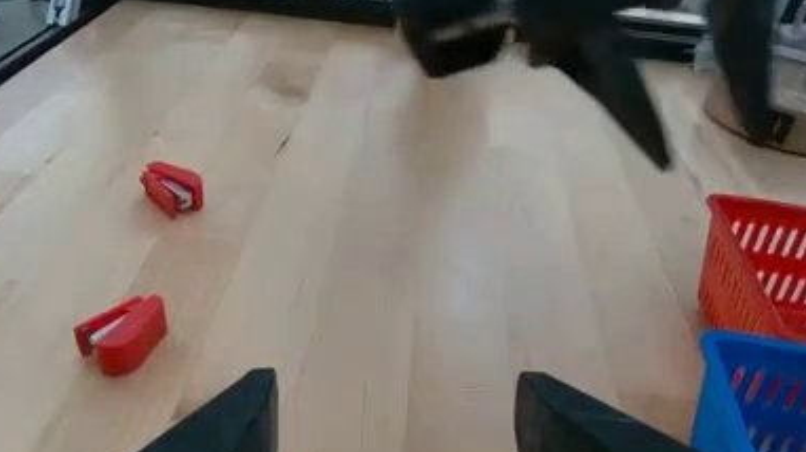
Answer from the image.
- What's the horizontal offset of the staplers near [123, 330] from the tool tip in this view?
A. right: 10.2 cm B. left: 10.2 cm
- B
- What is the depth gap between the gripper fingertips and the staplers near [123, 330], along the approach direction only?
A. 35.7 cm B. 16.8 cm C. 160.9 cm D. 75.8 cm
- B
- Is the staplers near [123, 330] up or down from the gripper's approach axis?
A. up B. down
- B
